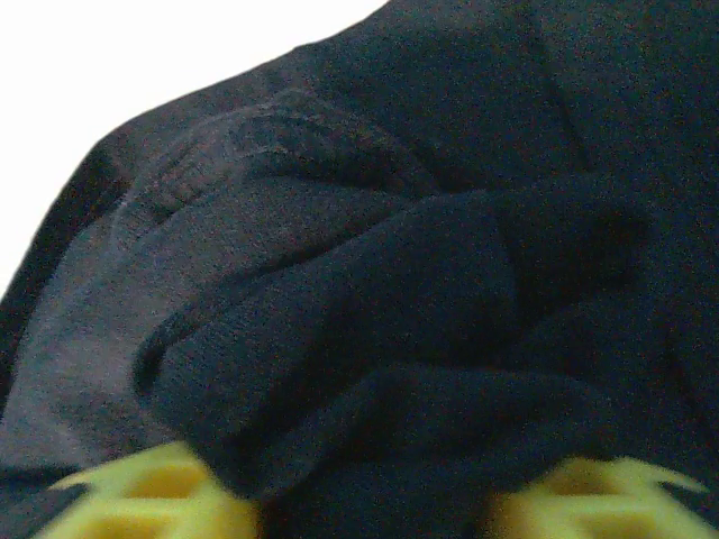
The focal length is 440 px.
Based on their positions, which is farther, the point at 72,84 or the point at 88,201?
the point at 72,84

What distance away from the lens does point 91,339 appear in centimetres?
8.3

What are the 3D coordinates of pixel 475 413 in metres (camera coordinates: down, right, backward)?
(0.020, 0.017, -0.064)

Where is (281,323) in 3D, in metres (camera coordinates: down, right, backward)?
(0.008, -0.012, -0.066)

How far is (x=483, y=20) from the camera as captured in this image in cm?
12.8

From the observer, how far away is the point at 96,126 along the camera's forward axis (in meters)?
0.184

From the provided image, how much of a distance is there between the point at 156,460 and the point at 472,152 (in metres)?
0.108

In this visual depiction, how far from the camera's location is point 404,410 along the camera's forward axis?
6.5 cm

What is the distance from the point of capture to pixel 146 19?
17.7 centimetres

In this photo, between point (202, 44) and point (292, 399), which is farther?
point (202, 44)

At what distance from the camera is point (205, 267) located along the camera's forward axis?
0.250 ft

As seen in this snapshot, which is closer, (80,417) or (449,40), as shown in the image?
(80,417)

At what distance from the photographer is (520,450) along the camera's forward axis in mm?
63

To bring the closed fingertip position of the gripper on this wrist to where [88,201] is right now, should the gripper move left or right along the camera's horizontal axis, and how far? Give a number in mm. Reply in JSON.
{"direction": "left", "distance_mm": 85}

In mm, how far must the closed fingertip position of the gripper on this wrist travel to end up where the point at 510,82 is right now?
104

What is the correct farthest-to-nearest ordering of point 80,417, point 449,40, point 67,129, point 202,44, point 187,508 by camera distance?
point 67,129, point 202,44, point 449,40, point 80,417, point 187,508

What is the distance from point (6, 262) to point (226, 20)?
0.149 m

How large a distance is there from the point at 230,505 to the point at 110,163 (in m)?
0.112

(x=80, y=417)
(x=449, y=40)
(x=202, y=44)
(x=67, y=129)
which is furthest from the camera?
(x=67, y=129)

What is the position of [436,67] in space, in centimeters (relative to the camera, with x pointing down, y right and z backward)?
(-6.2, 2.3, -13.1)

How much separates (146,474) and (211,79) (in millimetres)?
142

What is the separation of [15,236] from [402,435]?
0.216 m

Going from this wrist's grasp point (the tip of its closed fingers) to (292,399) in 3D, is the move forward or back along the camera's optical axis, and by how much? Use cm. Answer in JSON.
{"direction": "back", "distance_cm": 2.6}

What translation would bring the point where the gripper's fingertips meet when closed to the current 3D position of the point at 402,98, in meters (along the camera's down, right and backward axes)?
(-0.087, 0.011, -0.039)

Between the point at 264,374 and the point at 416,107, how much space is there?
0.319 feet

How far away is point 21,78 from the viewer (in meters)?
0.202

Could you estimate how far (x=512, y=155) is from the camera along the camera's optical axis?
124 millimetres
